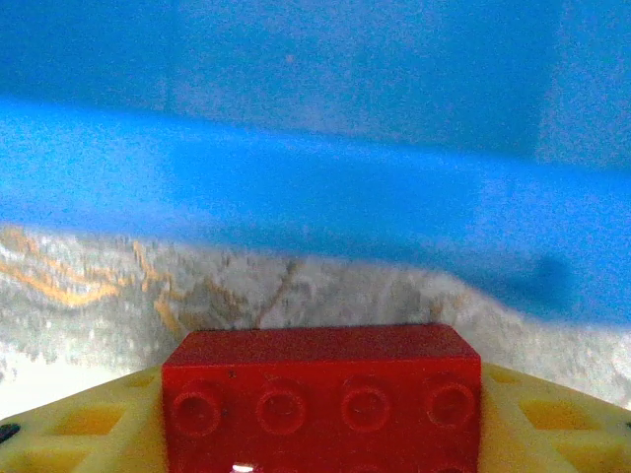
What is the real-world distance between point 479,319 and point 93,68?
108 millimetres

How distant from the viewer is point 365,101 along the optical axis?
86 millimetres

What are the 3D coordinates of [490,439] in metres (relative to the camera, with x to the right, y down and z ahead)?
(0.034, 0.040, 0.075)

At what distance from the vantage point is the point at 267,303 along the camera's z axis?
0.09 meters

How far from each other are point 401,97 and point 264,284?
5.4 cm

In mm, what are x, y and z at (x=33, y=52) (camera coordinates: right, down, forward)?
(-62, -40, 83)

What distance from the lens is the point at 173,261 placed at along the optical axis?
0.09m

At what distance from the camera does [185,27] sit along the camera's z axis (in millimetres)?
83

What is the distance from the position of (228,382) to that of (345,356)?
0.02m

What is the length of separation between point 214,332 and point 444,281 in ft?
0.19

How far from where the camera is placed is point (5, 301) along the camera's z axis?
0.09 metres

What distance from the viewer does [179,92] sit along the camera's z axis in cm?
8.5

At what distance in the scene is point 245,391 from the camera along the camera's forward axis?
76 mm

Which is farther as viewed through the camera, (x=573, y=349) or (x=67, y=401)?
(x=573, y=349)

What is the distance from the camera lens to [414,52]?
8.4 cm

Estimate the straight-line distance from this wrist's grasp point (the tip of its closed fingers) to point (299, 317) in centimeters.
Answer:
1.6

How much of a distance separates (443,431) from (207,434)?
0.154 ft

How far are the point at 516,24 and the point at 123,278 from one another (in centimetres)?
10.7

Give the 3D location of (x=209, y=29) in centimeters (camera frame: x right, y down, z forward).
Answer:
(-2.3, -4.5, 8.3)

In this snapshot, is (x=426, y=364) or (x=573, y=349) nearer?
(x=426, y=364)

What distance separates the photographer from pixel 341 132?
87 millimetres

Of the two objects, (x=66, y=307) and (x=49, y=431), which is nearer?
(x=49, y=431)

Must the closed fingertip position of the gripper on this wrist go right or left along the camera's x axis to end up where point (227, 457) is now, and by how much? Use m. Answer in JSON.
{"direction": "left", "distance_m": 0.019}

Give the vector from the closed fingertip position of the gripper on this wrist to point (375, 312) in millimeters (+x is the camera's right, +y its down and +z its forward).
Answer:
(13, -17, 2)
